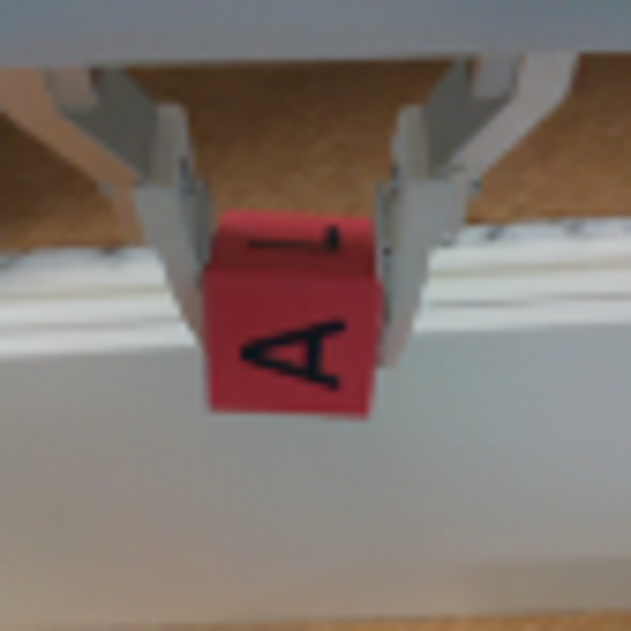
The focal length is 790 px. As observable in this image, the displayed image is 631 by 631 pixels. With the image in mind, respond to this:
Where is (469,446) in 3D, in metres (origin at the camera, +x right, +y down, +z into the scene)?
(0.058, 0.052, 0.315)

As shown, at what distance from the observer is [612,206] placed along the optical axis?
0.310 meters

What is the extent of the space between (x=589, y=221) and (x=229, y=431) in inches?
6.38

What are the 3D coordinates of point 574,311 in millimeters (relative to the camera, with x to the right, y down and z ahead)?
(92, -2, 290)

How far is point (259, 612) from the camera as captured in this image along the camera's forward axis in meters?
0.387

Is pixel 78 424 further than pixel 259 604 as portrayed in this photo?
No

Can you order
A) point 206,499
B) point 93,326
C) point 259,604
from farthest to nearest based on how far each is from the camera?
point 259,604 > point 206,499 > point 93,326

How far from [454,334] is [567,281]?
0.165 ft

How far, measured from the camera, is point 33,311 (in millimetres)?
290

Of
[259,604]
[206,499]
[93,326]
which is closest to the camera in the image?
[93,326]

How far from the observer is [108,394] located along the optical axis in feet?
0.966

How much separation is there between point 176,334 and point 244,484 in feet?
0.259

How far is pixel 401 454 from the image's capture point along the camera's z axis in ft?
1.042

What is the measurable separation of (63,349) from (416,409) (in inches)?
5.22

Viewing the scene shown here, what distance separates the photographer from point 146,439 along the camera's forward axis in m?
0.308

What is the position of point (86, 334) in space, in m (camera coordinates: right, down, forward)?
(-0.086, 0.006, 0.287)

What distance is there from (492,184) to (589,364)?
0.084 metres

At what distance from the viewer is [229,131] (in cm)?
36.1

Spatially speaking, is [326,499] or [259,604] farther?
[259,604]

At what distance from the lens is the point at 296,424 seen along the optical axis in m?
0.305

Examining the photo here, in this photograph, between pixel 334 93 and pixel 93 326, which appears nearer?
pixel 93 326

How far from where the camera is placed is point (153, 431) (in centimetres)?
30.6

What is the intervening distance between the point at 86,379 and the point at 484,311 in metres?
0.148
